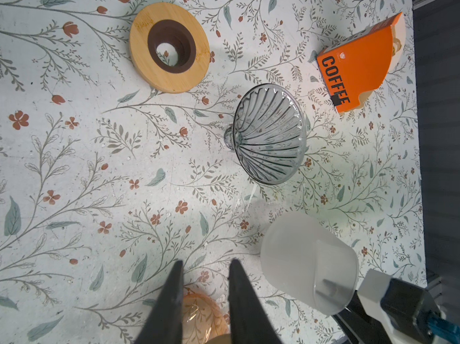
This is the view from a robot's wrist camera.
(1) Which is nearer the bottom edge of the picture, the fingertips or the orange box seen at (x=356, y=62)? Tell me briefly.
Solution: The fingertips are nearer the bottom of the picture than the orange box seen at (x=356, y=62).
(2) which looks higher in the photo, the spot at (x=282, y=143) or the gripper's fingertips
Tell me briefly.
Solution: In the photo, the spot at (x=282, y=143) appears higher than the gripper's fingertips.
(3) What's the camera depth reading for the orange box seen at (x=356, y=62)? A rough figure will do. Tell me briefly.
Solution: Around 37cm.
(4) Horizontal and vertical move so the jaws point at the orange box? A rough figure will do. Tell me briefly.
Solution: Adjust 25cm to the right and 4cm up.
